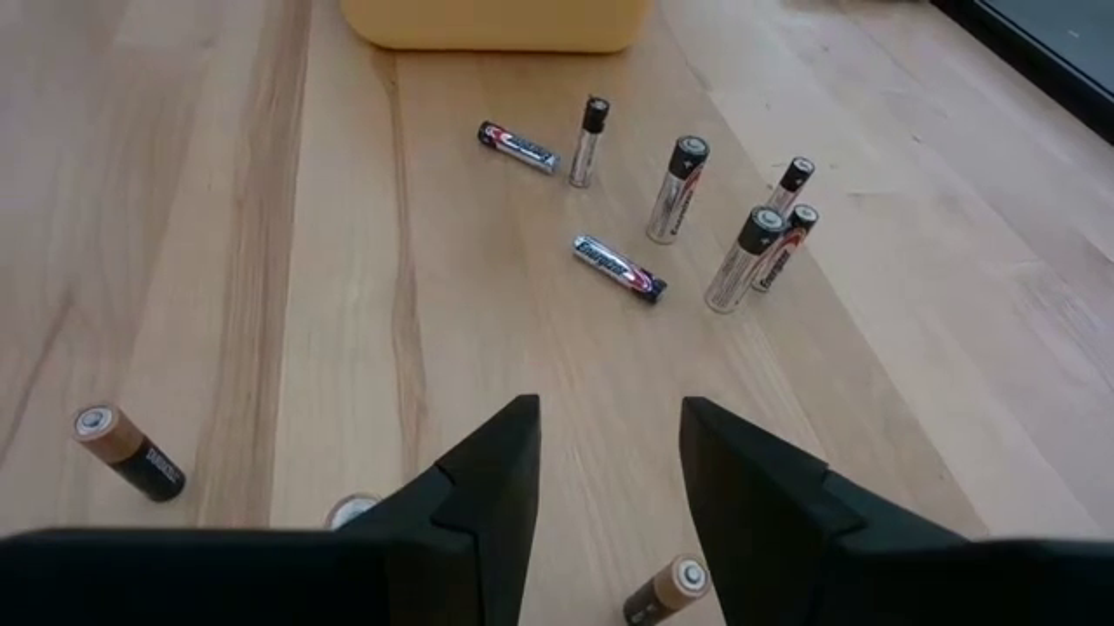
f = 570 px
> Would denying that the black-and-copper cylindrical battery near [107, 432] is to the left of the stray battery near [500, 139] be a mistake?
Yes
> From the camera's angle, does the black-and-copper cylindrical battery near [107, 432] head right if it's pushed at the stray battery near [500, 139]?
Yes
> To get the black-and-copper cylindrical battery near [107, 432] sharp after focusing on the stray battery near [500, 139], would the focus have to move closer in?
Yes
